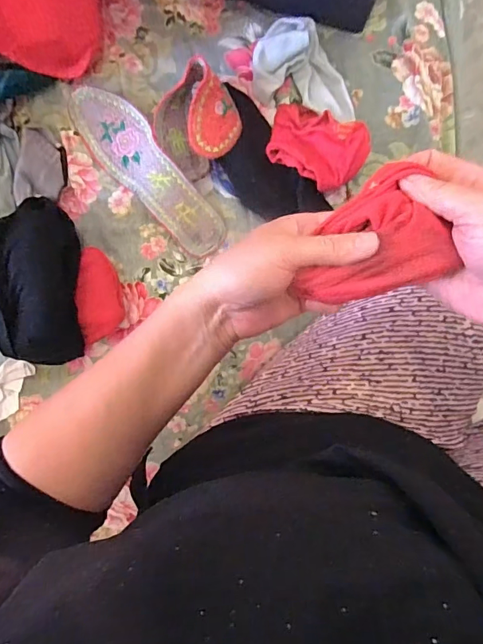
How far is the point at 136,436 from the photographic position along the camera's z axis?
297 millimetres

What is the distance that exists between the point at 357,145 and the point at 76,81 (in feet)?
1.089

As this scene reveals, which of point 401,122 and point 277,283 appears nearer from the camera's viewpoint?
point 277,283

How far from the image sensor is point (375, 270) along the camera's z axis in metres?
0.278

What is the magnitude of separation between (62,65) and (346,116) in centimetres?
31.1

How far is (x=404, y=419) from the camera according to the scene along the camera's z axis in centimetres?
39.7

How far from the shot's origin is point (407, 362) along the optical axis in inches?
15.72

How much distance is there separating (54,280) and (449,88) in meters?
0.493

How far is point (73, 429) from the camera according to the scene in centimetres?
27.8

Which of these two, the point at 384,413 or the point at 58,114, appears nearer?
the point at 384,413

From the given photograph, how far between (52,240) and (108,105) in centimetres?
17.6

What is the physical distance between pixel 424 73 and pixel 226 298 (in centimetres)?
39.6

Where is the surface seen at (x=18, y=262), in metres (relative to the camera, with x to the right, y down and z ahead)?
(-0.218, -0.058, 0.422)

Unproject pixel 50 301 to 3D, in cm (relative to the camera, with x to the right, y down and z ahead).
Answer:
(-19.1, -2.0, 43.1)

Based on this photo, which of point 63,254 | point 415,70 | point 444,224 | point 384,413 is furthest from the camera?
point 415,70

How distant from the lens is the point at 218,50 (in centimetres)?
50.5

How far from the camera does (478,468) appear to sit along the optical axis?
0.451 m

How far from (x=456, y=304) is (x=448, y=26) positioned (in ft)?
1.372

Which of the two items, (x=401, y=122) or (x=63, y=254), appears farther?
(x=401, y=122)

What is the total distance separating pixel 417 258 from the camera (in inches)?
10.67

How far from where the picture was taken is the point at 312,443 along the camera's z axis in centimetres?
34.6

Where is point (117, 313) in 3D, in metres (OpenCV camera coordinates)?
(-0.136, -0.009, 0.472)

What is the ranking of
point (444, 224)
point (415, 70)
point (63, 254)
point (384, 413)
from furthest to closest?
1. point (415, 70)
2. point (63, 254)
3. point (384, 413)
4. point (444, 224)
